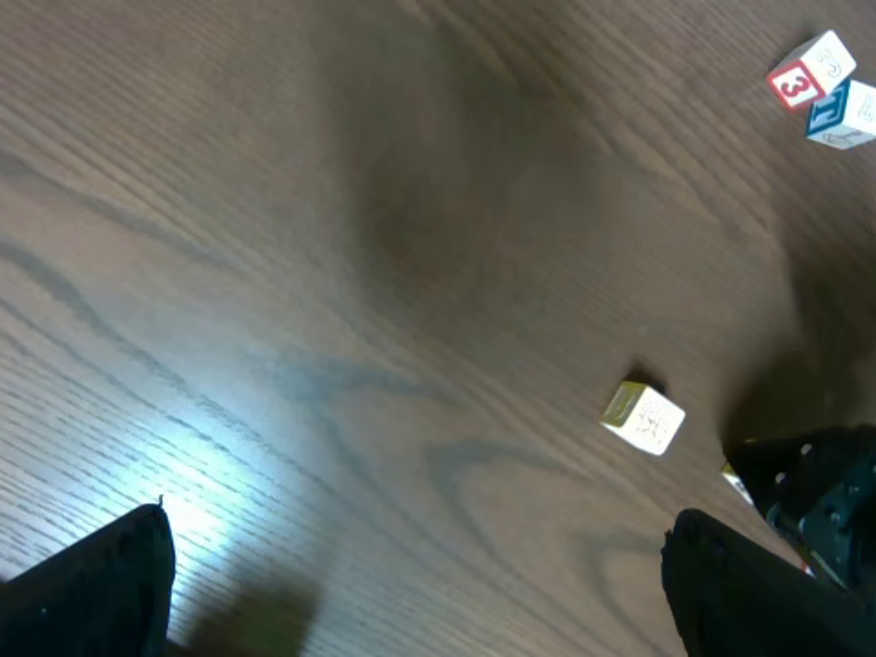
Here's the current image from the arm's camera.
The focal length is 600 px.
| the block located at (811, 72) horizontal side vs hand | right |
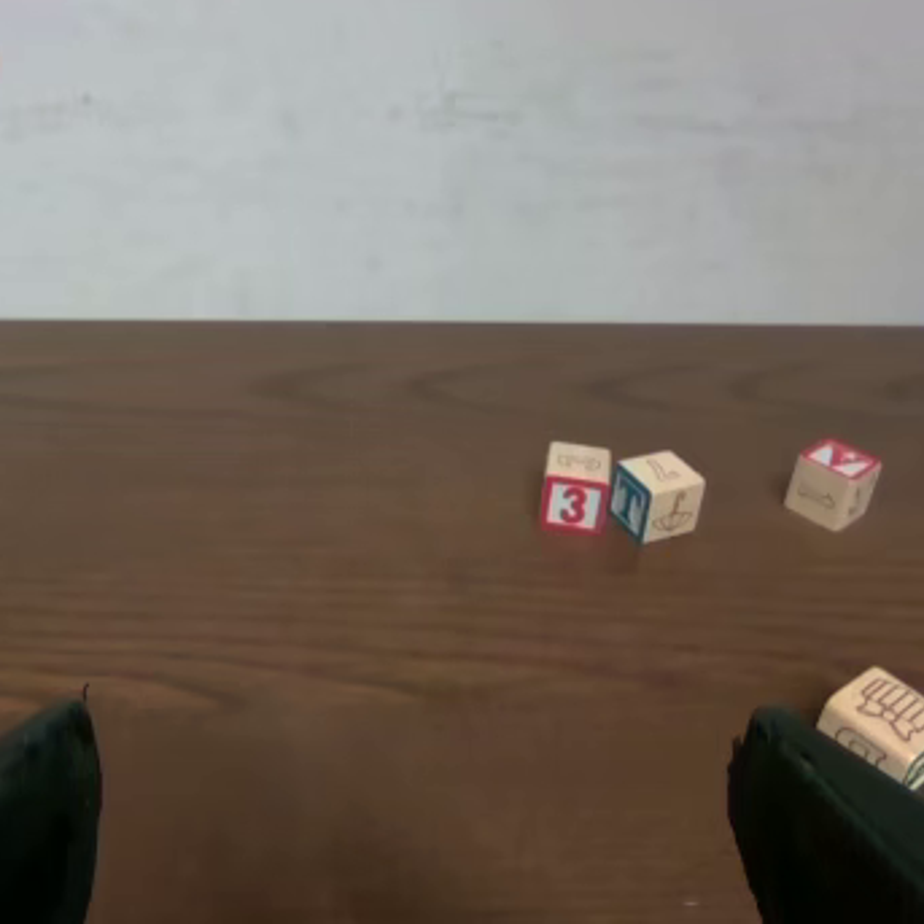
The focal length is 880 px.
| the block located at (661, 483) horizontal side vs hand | right |
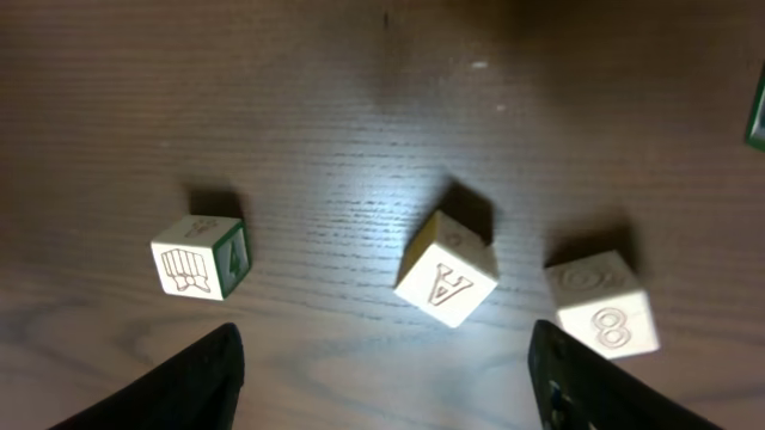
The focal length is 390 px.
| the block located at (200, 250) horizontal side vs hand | left |
